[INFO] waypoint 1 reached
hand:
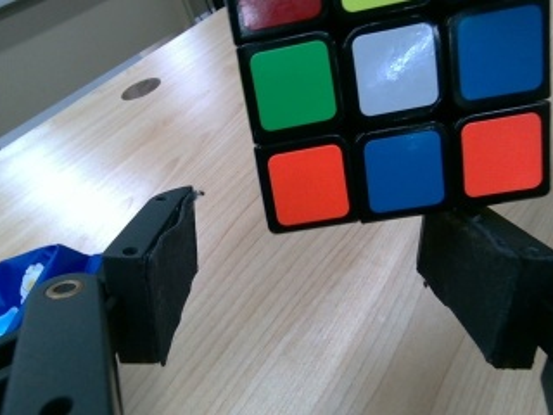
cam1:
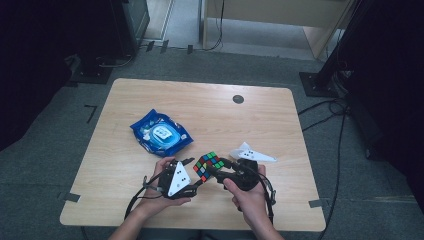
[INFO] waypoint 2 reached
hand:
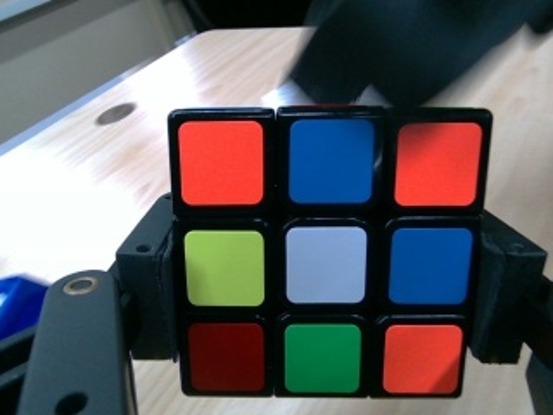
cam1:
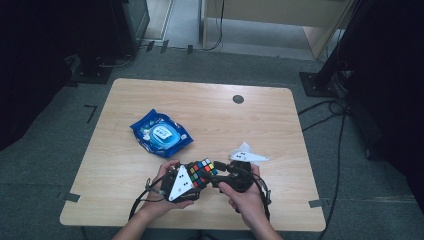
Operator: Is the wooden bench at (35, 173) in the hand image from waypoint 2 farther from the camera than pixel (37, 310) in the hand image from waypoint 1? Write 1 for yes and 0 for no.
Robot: 1
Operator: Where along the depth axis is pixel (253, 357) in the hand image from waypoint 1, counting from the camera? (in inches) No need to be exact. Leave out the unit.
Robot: 7
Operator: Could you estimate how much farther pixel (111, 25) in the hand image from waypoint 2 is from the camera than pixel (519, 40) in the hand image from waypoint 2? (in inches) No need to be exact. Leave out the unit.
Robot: 48
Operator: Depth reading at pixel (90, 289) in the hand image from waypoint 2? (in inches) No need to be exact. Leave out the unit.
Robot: 3
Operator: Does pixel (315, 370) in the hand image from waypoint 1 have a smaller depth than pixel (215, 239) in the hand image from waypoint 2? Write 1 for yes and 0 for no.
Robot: 0
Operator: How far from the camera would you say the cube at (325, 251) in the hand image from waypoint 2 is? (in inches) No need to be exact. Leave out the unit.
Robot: 3
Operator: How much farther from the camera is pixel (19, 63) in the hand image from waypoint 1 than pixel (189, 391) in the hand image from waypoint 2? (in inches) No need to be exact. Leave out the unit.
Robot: 48
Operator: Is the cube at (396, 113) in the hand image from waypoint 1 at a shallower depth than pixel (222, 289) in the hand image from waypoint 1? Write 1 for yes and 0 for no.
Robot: 1
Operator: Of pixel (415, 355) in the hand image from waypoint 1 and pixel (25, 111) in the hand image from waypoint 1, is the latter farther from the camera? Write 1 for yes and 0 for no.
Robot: 1
